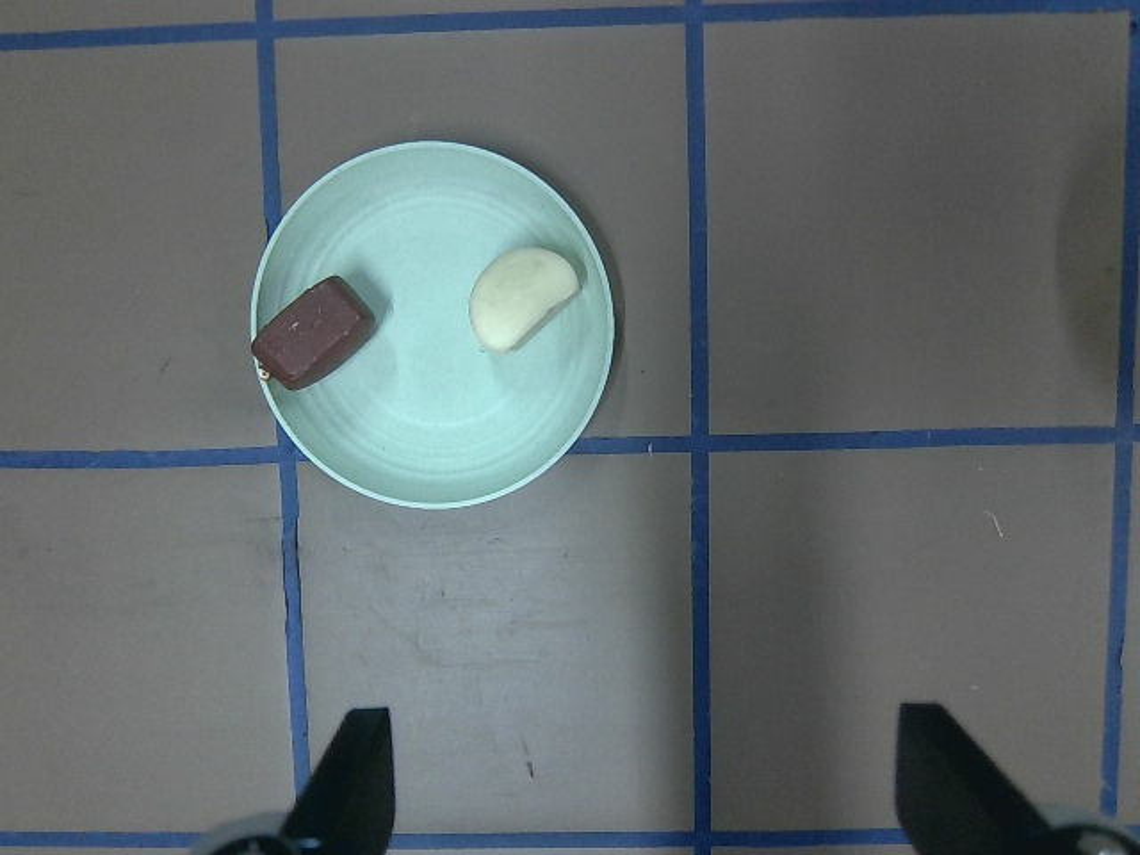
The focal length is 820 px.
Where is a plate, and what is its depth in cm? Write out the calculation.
Position in the image: (430, 419)
Edges: (432, 143), (432, 506)
Apparent size = 506 - 143 = 363 px
Actual size ≈ 19.7 cm
Distance = focal length * actual size / apparent size = 820 * 19.7 / 363 = 44.5 cm
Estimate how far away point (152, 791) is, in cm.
50.3
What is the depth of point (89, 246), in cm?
47.6
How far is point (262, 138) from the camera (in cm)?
46.8
